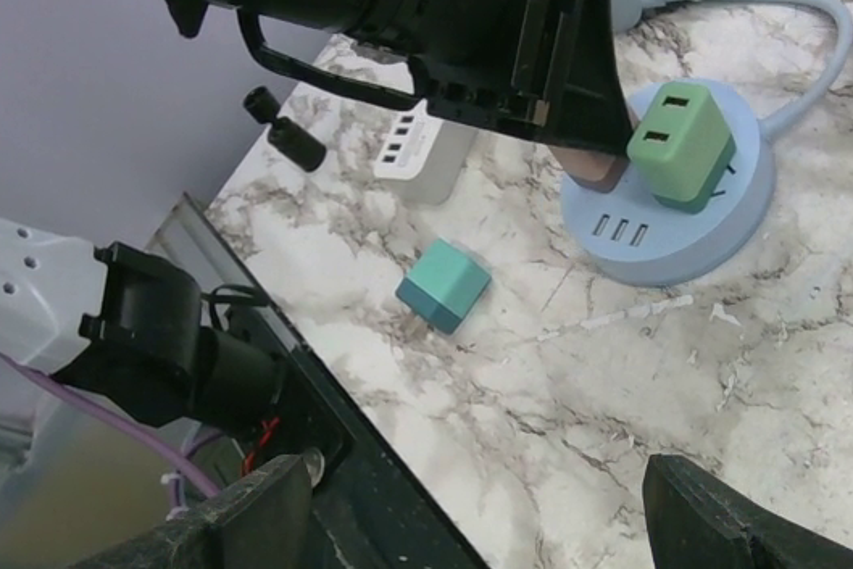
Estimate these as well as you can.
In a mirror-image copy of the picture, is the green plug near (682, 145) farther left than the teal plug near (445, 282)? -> yes
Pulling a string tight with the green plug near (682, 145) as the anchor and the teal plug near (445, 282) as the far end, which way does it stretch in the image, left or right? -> left
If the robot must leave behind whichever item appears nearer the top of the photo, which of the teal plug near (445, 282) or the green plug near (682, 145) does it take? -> the teal plug
